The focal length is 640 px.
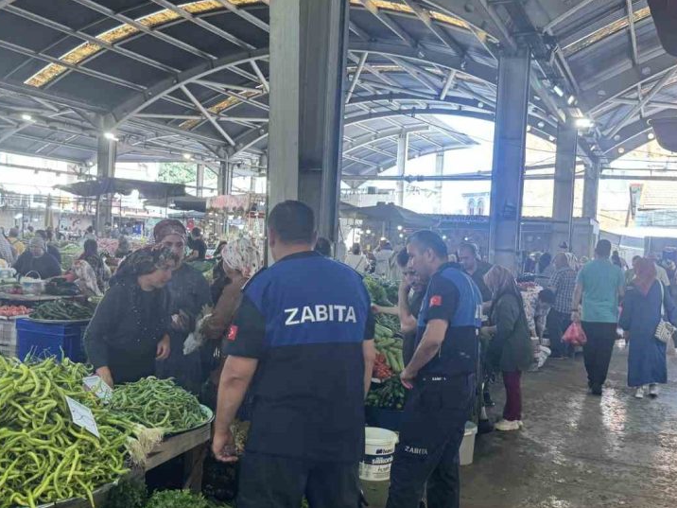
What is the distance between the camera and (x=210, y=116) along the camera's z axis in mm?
23865

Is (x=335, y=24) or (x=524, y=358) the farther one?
(x=524, y=358)

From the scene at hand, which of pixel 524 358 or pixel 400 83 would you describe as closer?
pixel 524 358

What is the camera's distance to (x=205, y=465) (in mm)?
3534

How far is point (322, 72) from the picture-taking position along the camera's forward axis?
4574mm

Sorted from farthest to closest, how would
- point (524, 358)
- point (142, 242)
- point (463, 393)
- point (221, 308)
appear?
point (142, 242)
point (524, 358)
point (221, 308)
point (463, 393)

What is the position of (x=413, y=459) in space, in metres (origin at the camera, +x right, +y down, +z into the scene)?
(0.41, 1.11, 3.47)

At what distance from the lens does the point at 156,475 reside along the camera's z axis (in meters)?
3.53

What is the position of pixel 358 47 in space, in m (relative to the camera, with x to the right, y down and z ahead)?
(0.55, -5.62, 17.60)

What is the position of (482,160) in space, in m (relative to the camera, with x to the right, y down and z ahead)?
(8.22, -5.34, 36.88)

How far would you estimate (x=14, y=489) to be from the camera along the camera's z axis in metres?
2.38

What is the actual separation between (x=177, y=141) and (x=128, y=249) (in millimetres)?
15982

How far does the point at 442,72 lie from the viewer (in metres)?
19.3

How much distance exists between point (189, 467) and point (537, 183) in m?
41.5

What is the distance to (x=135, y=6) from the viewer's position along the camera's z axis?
51.8 feet

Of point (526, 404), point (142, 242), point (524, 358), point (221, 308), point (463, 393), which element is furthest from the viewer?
point (142, 242)

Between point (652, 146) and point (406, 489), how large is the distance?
1284 inches

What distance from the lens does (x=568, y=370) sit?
9.66 meters

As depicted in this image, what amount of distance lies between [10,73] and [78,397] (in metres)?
17.9

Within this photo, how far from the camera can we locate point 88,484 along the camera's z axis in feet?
8.36

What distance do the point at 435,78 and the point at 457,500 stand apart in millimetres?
17942

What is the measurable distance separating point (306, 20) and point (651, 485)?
4491 millimetres

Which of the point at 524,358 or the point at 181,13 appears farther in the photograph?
the point at 181,13
